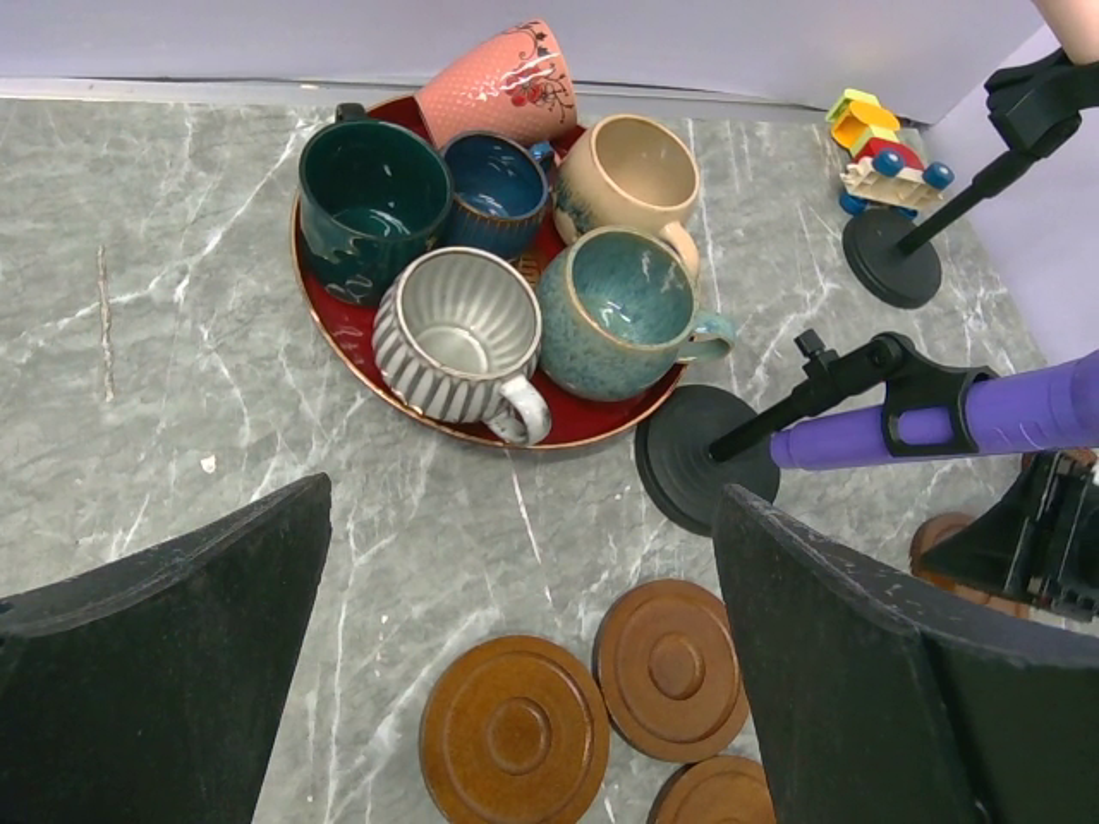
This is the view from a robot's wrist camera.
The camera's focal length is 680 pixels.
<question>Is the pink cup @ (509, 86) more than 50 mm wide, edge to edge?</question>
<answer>yes</answer>
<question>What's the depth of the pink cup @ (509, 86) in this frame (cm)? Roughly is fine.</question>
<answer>About 46 cm.</answer>
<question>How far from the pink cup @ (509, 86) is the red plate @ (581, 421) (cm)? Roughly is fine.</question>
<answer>24 cm or so.</answer>
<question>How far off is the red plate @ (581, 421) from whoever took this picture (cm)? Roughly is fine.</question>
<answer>Estimated at 47 cm.</answer>
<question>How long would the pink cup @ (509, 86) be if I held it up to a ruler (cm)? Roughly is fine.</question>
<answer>11 cm end to end.</answer>
